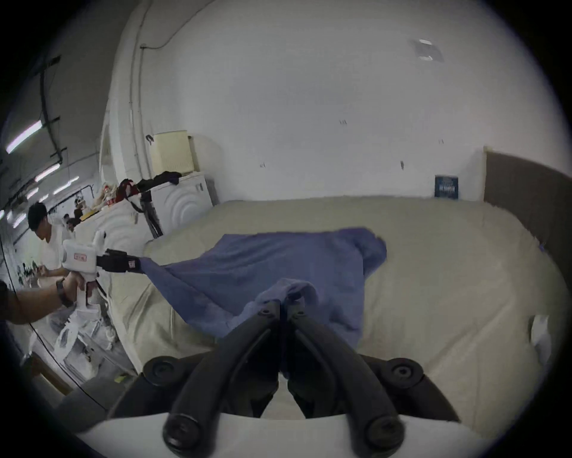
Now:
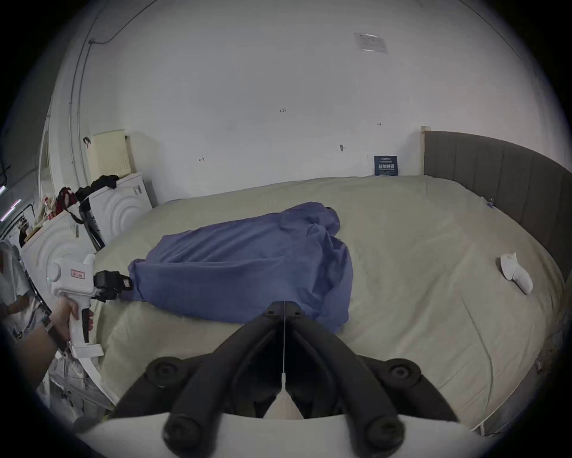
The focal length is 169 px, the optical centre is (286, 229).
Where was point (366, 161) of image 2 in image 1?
[427, 180]
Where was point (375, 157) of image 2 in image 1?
[436, 177]
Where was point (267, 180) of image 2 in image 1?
[326, 192]
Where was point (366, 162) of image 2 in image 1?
[426, 181]
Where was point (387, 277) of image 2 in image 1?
[414, 324]
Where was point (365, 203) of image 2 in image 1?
[417, 233]
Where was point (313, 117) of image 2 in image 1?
[374, 131]
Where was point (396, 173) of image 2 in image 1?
[456, 197]
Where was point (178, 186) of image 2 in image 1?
[239, 187]
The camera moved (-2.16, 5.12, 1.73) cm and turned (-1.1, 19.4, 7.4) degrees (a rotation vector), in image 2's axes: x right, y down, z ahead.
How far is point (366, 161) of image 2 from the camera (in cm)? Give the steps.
Same point in image 1: (427, 180)
Lens distortion: too large to triangulate
Depth ~ 100.1 cm
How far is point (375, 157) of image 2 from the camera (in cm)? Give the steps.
Same point in image 1: (436, 177)
Lens distortion: too large to triangulate
Depth ~ 97.9 cm
